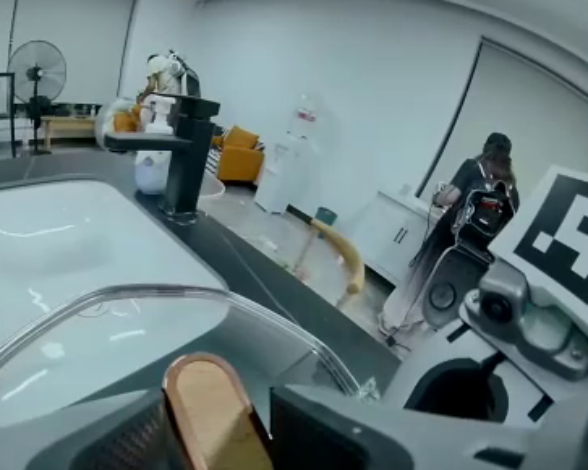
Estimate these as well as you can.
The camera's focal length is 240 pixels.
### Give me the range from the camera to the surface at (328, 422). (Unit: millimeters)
About 62 millimeters.

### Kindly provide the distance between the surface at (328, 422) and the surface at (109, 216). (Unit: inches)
About 16.7 inches.

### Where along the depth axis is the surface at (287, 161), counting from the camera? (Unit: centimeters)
About 272.0 centimeters.

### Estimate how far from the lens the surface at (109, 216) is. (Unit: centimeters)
About 33.1 centimeters.

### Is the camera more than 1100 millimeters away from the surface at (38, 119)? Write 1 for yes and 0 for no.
1

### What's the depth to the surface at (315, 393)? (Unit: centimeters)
About 8.1 centimeters.

